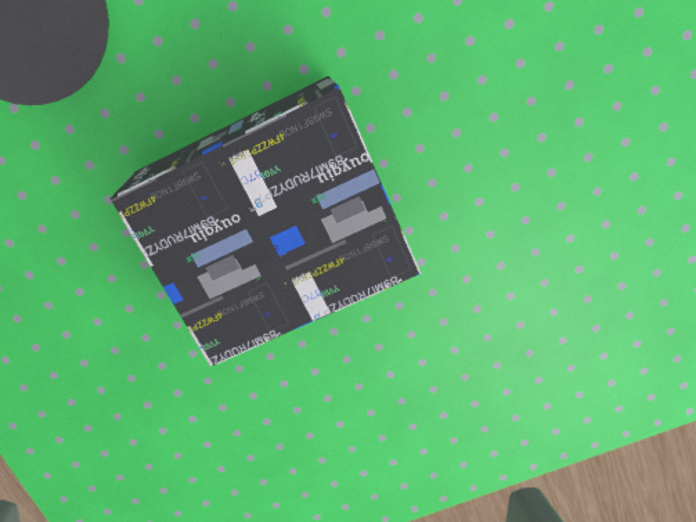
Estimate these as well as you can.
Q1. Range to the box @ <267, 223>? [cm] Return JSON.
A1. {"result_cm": 32.6}

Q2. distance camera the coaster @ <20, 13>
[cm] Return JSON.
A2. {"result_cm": 33.2}

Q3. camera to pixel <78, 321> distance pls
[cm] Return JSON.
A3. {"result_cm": 40.3}

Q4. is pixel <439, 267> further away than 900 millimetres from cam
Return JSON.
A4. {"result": false}

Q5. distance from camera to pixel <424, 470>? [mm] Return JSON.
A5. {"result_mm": 474}

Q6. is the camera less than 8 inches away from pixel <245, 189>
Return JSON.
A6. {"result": false}

